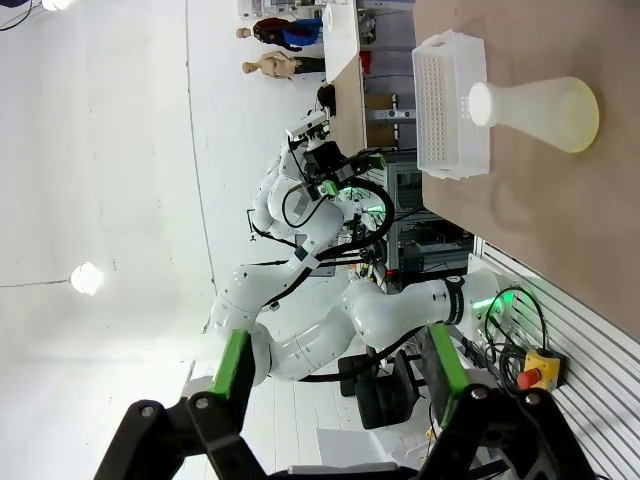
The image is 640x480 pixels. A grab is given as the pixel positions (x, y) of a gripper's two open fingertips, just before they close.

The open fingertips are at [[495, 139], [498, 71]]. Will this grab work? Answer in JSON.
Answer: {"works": true}

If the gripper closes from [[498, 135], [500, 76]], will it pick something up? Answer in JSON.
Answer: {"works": true}

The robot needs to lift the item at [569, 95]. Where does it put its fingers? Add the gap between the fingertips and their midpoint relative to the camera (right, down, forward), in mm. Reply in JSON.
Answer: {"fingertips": [[497, 72], [499, 139]], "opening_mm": 79, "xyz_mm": [201, -157, 359]}

